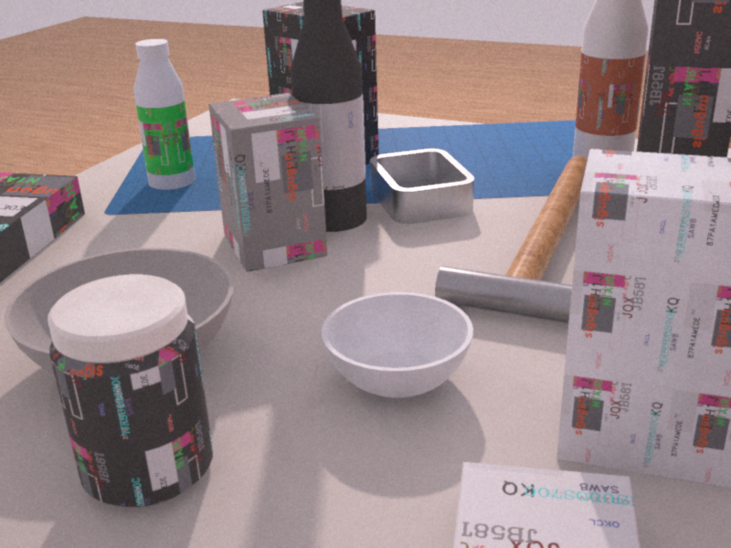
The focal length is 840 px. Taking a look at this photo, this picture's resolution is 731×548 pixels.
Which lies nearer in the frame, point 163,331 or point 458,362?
point 163,331

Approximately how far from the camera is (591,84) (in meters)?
0.81

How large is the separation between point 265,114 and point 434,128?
0.38 metres

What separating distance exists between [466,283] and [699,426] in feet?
0.69

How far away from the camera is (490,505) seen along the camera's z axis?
397 millimetres

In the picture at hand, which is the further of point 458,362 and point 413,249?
point 413,249

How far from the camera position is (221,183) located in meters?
0.71

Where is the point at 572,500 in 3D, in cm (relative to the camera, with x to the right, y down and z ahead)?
(9.7, 10.7, 39.7)

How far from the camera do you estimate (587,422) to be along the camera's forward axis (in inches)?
17.63

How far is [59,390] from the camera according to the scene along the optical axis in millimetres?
420

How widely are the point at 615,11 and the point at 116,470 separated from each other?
1.996 feet

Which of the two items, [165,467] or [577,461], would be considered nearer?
[165,467]

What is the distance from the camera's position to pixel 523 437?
483 mm

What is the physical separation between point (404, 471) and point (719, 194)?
0.21 meters

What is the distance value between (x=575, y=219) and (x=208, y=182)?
0.37 metres

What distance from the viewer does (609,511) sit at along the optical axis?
0.39 m

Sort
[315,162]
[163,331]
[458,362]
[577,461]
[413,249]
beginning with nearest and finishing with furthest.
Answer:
1. [163,331]
2. [577,461]
3. [458,362]
4. [315,162]
5. [413,249]

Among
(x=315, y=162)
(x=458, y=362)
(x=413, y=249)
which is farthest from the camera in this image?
(x=413, y=249)

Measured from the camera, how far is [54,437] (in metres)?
0.50

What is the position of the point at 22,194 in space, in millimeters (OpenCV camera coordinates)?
(-301, -69, 742)

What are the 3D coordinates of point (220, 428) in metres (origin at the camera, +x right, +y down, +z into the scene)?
(-0.086, 0.092, 0.500)

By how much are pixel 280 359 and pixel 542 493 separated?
0.22 meters

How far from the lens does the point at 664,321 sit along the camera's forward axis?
0.41 metres
